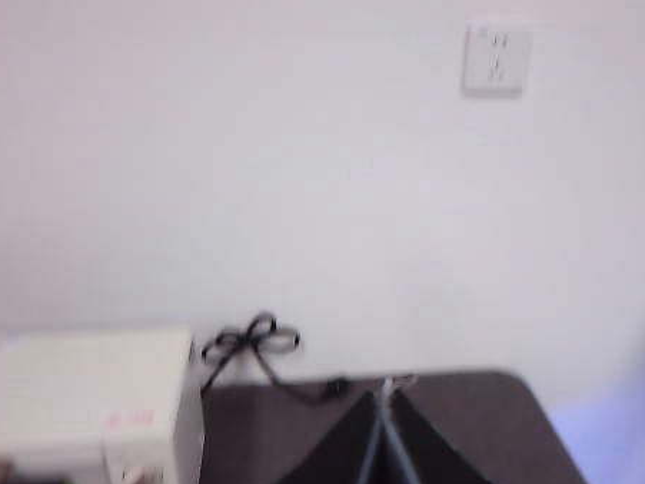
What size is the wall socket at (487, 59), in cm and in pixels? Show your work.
Real size ≈ 8.8 cm
Opposite edges: (465, 58), (528, 62)
Apparent size = sqrt((528 - 465)^2 + (62 - 58)^2) = 63 px
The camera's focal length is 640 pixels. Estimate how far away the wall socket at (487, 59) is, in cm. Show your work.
Depth = focal length * real size / apparent size = 640 * 8.8 / 63 = 89.4 cm
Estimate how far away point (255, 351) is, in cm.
99.7
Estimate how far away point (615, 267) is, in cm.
107.8
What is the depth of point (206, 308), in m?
0.959
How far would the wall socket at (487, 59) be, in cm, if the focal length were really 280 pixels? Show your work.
Depth = focal length * real size / apparent size = 280 * 8.8 / 63 = 39.1 cm
